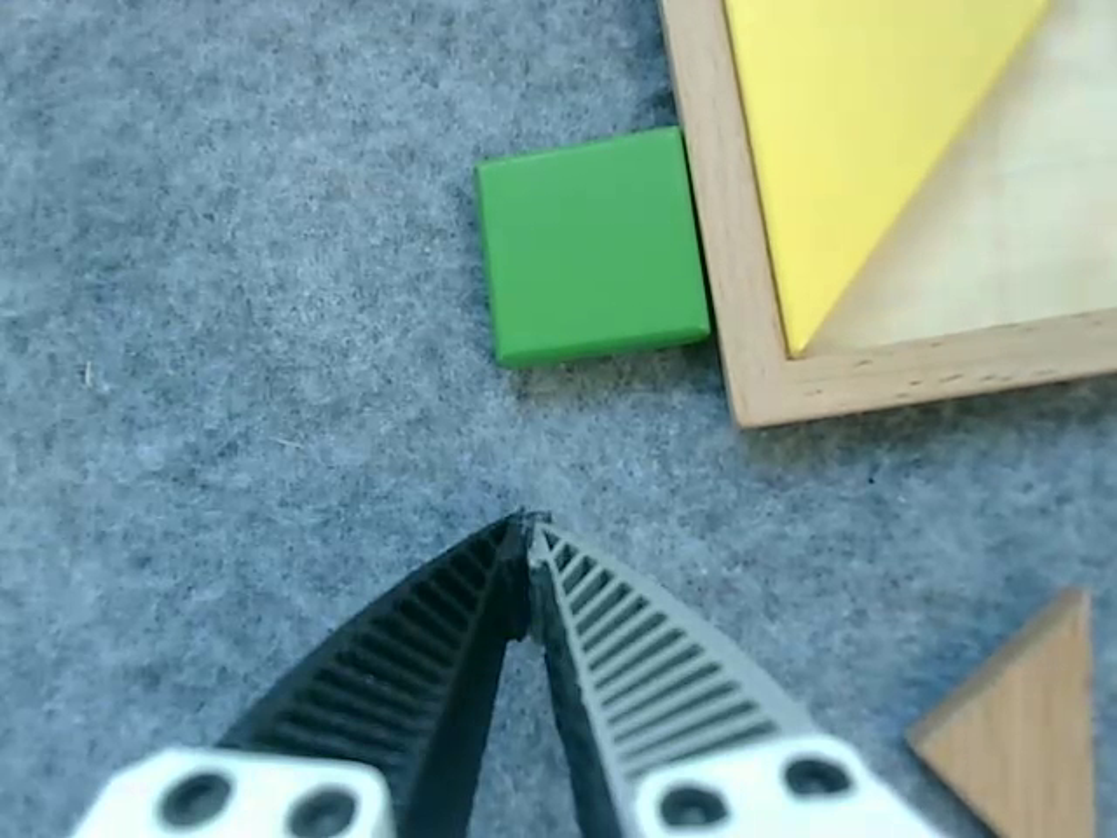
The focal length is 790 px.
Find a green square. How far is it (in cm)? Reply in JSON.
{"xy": [592, 245], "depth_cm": 12.3}
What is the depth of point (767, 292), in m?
0.121
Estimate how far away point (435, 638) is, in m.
0.098
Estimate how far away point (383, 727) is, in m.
0.084
